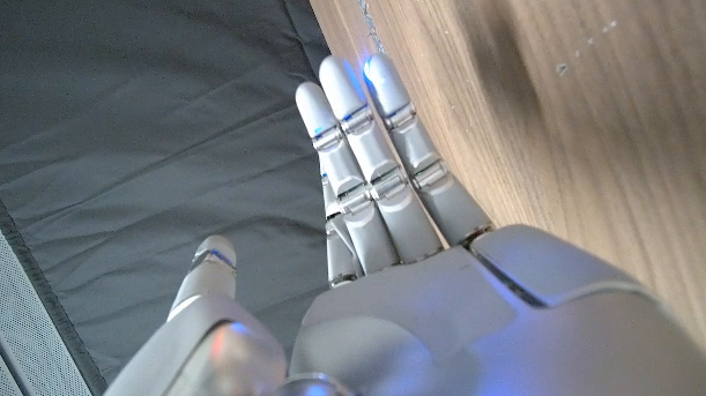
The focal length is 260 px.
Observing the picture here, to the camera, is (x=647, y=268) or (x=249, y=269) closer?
(x=647, y=268)

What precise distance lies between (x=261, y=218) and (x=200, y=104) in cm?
27.1

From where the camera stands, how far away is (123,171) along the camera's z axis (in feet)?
1.88

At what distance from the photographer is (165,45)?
55.7 cm

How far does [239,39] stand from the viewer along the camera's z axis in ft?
1.86

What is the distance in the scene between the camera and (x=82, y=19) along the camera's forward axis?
21.30 inches

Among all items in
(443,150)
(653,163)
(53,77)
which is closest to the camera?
(653,163)

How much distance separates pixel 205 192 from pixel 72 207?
0.981 ft

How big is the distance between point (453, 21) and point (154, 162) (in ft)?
2.15

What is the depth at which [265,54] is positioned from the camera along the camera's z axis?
22.53 inches

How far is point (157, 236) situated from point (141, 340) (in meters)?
0.24

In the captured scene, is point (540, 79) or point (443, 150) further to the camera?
point (443, 150)

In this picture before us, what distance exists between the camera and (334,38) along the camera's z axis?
0.49 metres

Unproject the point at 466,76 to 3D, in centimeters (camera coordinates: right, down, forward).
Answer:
(8.1, -8.0, 18.8)

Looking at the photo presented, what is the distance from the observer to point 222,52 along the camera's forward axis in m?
0.57

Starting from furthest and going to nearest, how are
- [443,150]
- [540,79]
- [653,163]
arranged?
[443,150] → [540,79] → [653,163]

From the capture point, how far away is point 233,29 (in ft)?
1.85

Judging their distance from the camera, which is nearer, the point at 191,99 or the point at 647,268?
the point at 647,268

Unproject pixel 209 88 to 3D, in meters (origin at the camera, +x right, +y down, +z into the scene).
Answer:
(-0.320, -0.225, 0.570)

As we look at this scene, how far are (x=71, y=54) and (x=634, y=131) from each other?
88.3 cm

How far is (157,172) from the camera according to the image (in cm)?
57.8

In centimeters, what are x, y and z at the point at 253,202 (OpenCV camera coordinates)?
(-23.4, 1.0, 60.0)

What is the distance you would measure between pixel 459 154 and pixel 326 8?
0.37 meters
